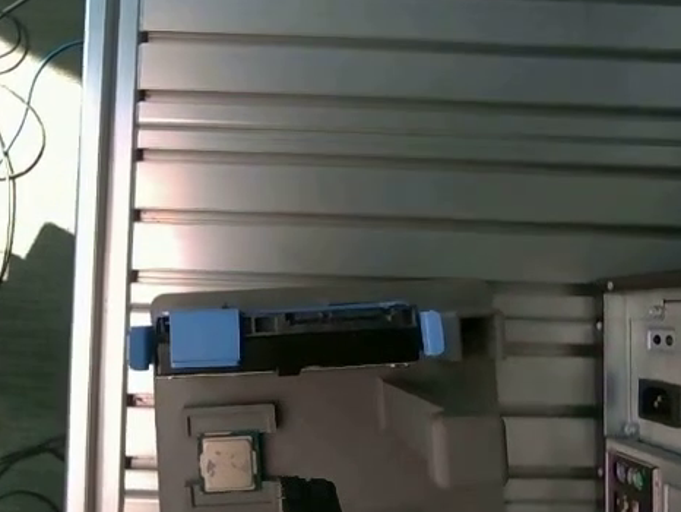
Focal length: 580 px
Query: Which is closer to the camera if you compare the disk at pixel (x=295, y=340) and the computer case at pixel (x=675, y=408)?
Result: the disk
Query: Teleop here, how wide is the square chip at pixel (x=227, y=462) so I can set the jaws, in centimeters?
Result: 3.5 cm
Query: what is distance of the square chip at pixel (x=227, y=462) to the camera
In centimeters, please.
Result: 35.0 cm
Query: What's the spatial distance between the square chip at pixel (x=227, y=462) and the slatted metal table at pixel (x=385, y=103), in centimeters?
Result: 25.3 cm
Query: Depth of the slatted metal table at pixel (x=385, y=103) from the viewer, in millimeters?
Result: 384 mm
